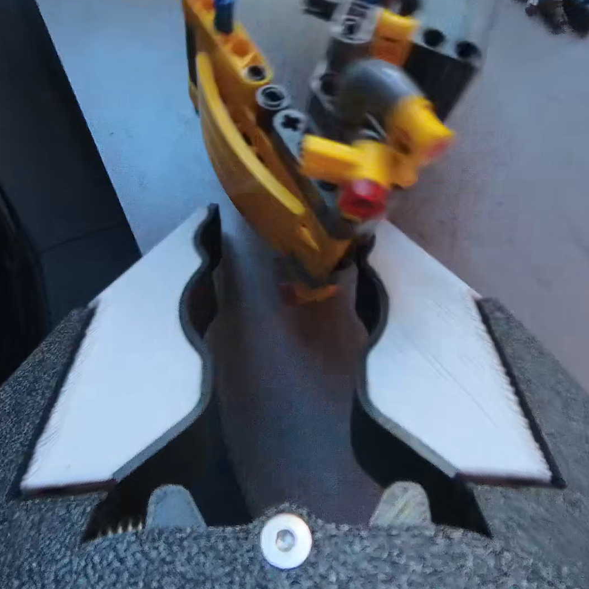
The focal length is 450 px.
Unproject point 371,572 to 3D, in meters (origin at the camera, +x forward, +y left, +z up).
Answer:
(0.052, -0.008, -0.030)

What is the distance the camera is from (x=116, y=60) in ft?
0.578

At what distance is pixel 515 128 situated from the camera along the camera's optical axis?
0.169 meters

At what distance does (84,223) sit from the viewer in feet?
0.809

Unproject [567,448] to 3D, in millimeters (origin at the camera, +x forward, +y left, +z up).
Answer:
(69, -40, -22)

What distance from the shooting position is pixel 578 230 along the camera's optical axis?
0.522ft

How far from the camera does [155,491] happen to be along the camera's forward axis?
6.8 centimetres

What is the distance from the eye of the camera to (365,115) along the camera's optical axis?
0.083m

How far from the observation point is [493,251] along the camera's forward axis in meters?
0.157

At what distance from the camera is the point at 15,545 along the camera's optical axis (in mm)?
58

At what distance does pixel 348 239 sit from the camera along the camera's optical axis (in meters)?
0.092
